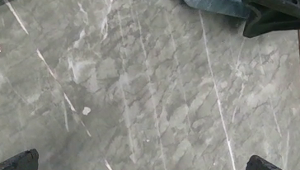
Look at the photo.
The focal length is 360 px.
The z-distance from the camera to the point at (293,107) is 41.5 cm.
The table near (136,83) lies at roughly 32.1 cm from the camera.
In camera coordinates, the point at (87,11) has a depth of 31.6 cm.
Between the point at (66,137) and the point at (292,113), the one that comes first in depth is the point at (66,137).
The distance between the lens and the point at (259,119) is 38.3 cm.
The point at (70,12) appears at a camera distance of 30.8 cm.
